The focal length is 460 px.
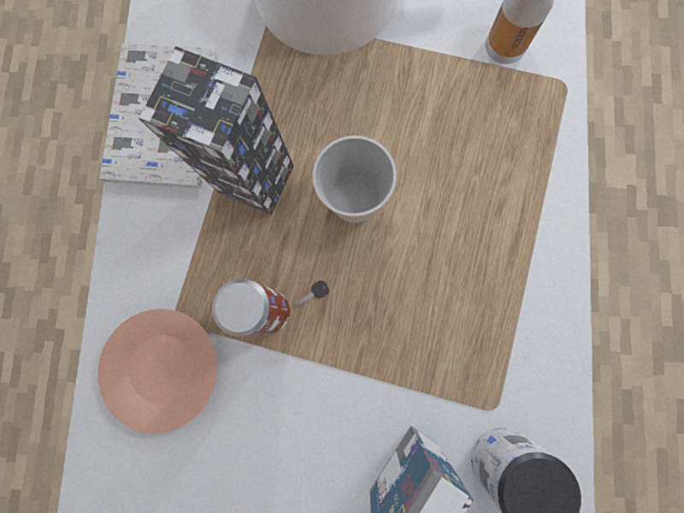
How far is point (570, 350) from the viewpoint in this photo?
53.1 cm

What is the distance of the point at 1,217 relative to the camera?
1.230m

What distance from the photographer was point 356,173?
56.5 centimetres

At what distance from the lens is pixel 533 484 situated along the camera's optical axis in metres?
0.410

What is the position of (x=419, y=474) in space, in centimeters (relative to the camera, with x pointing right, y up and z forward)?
(6.5, -18.5, 38.7)

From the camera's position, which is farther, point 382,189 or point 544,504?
point 382,189

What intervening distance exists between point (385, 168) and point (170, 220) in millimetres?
277

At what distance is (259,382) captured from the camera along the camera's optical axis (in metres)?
0.541

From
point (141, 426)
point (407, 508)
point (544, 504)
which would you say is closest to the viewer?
point (407, 508)

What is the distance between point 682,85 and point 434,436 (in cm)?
122.9

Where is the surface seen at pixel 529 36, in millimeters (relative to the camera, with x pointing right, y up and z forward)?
(219, 257, 534)

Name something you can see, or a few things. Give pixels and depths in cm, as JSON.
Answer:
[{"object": "cup", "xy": [354, 177], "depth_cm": 56.8}, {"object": "key", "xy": [315, 291], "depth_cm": 54.9}, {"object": "box", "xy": [419, 480], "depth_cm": 37.7}, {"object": "plate", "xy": [157, 371], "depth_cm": 54.3}]

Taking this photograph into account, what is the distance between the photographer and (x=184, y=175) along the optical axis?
0.570m

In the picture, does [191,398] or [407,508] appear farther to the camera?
[191,398]

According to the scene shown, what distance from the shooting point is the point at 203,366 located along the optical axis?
0.534m

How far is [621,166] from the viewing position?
117.7 cm

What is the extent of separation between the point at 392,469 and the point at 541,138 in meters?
0.429

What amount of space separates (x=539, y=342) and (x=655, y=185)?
89.5 cm
